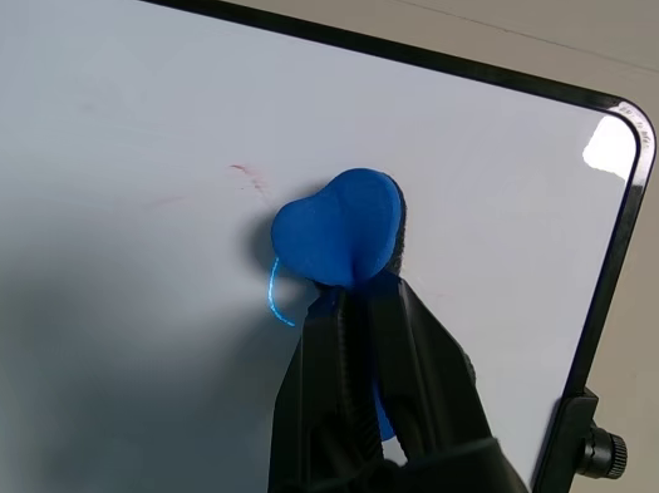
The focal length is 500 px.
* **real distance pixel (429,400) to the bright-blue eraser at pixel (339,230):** 59 millimetres
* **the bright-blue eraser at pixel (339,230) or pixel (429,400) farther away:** The bright-blue eraser at pixel (339,230)
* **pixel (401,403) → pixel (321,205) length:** 64 millimetres
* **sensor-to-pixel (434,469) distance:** 62 millimetres
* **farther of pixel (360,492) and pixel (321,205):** Pixel (321,205)
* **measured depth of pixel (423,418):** 77 millimetres
